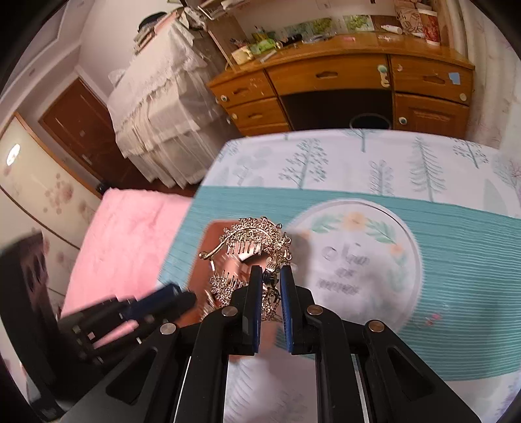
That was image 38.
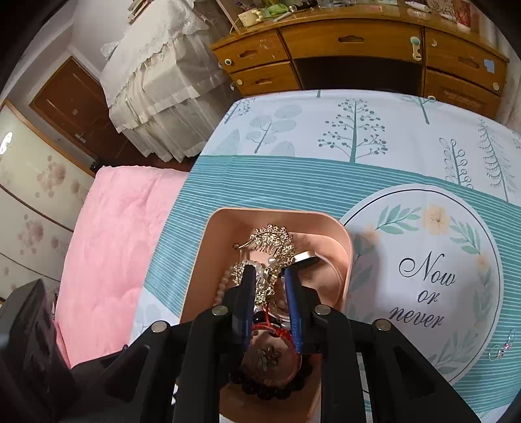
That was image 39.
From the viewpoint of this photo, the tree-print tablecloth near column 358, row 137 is twenty centimetres away.
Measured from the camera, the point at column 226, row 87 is eighty-seven centimetres away.
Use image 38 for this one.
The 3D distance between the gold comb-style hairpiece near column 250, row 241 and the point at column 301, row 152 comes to twenty-seven centimetres.
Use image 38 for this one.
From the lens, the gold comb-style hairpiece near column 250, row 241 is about fourteen centimetres away.
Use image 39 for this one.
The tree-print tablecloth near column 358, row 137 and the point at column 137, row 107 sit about one hundred fifty centimetres from each other.
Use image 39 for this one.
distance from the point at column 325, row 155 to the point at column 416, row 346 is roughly twenty-two centimetres
